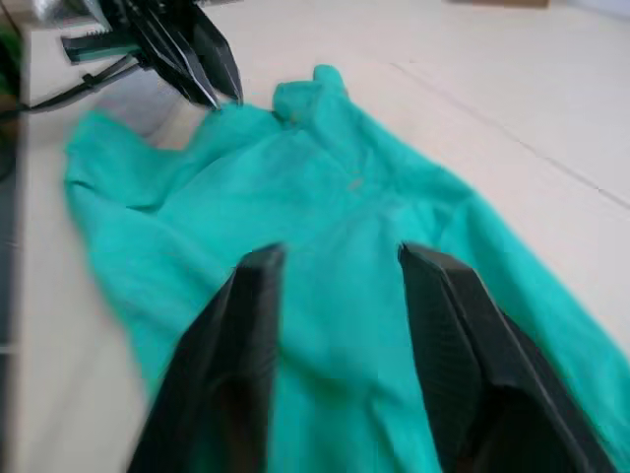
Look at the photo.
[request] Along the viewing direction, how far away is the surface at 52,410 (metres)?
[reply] 0.170m
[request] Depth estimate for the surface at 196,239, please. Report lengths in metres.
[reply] 0.225m
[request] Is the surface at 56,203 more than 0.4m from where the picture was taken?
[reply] no
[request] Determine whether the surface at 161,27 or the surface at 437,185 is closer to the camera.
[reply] the surface at 161,27
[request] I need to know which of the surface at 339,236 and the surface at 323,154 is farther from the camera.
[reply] the surface at 323,154
